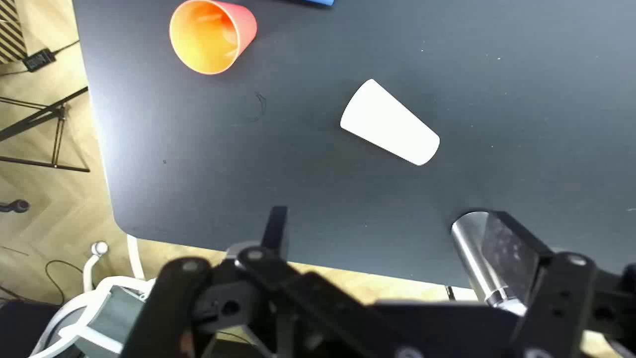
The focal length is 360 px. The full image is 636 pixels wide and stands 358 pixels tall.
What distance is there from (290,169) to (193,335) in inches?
24.40

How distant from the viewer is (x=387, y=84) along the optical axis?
61.4cm

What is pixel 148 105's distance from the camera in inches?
26.48

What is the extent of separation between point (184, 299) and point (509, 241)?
118 mm

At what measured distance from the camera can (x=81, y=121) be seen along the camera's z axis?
61.67 inches

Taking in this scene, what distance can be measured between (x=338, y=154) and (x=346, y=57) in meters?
0.174

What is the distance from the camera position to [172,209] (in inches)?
30.81

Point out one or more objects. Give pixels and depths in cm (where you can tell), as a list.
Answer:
- orange cup (243,22): 51.1 cm
- white cup (390,123): 61.8 cm
- blue cup (323,0)

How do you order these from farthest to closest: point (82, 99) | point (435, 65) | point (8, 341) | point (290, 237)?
point (8, 341)
point (82, 99)
point (290, 237)
point (435, 65)

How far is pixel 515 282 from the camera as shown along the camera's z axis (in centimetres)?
13.6

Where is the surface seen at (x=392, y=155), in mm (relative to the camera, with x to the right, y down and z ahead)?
(135, -47, 677)

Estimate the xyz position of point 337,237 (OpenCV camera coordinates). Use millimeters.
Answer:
(37, 120, 776)

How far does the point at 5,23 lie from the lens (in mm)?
1301

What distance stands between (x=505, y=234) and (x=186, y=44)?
496mm

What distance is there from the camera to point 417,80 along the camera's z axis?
607 mm

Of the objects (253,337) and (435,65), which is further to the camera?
(435,65)

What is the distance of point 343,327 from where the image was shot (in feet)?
0.258

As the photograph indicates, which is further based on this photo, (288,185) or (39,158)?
(39,158)
